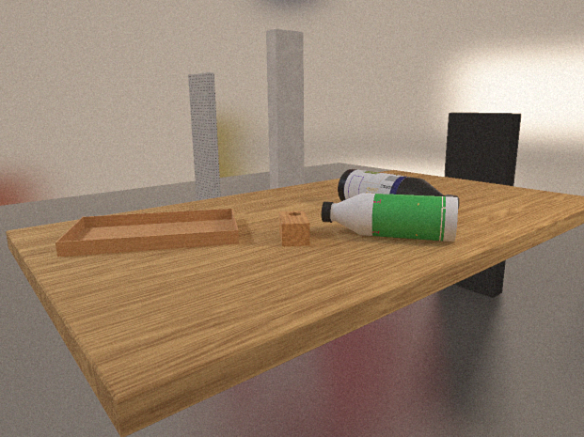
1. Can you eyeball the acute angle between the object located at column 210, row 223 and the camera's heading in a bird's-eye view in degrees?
79
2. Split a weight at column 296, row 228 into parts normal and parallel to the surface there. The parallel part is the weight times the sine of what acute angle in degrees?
88
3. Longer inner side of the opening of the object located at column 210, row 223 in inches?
8.8
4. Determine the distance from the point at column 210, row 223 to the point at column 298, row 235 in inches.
7.1
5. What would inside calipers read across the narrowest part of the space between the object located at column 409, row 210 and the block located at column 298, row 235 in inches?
0.9
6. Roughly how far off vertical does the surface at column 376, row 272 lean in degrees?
90
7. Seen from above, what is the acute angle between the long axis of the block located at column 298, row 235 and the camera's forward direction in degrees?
5
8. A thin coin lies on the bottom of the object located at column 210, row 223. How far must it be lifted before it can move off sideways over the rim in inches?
0.7
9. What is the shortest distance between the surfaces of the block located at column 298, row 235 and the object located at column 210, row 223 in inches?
2.3
